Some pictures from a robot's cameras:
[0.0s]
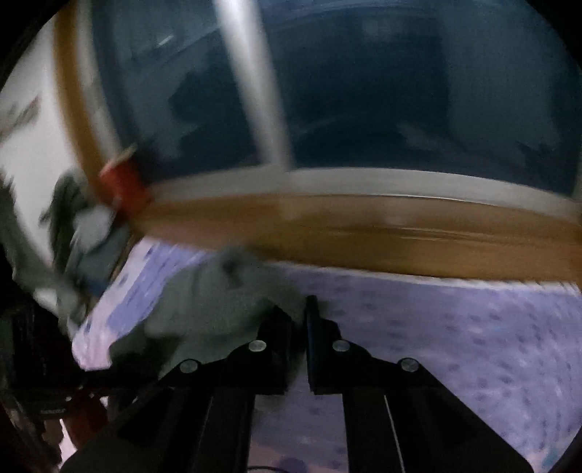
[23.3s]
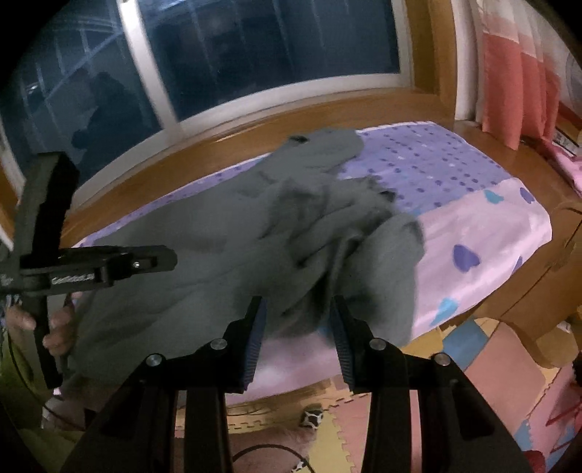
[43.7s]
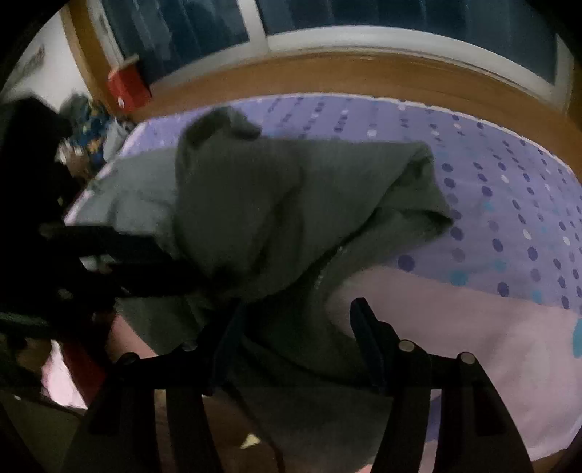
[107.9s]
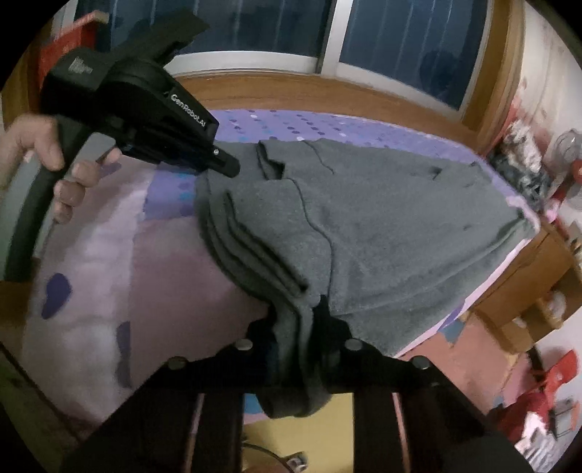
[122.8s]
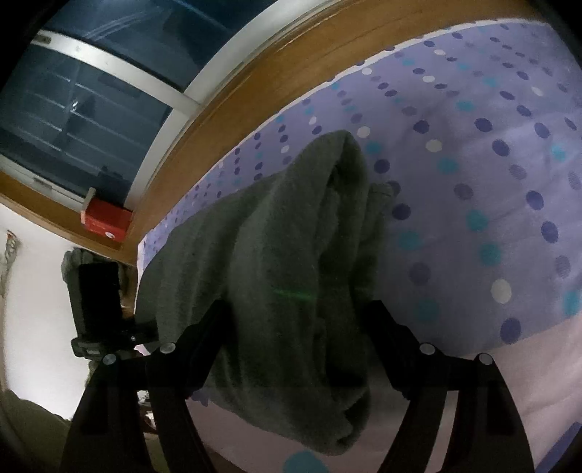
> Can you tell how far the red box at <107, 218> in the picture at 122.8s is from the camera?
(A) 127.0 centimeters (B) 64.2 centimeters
(B)
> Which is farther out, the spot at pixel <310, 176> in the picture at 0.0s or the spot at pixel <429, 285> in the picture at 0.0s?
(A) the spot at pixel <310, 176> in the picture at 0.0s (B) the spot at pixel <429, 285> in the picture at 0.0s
(A)
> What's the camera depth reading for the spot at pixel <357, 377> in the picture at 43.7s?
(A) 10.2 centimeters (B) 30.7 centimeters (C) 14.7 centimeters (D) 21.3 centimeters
(A)
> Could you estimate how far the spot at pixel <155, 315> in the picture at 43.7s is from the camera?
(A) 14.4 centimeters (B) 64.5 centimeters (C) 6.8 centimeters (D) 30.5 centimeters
(A)
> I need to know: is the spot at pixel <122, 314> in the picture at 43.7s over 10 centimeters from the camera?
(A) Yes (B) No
(A)
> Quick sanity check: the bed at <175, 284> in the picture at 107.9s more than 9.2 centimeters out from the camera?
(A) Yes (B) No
(A)
